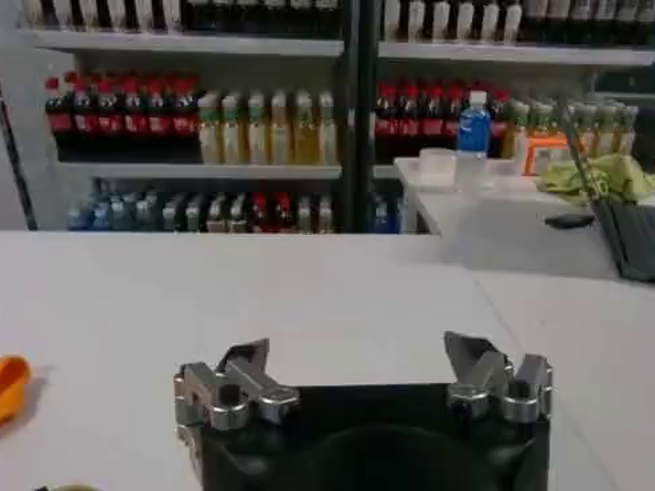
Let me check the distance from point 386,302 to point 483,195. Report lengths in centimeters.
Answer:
Somewhere around 51.7cm.
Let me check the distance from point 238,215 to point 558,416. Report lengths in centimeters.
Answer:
Somewhere around 121.6cm.
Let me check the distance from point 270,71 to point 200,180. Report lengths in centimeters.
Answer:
Somewhere around 46.3cm.
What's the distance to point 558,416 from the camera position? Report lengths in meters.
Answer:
0.345m from the camera.
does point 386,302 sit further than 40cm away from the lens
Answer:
Yes.
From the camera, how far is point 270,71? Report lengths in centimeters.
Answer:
Point 270,71 sits about 160.1cm away.
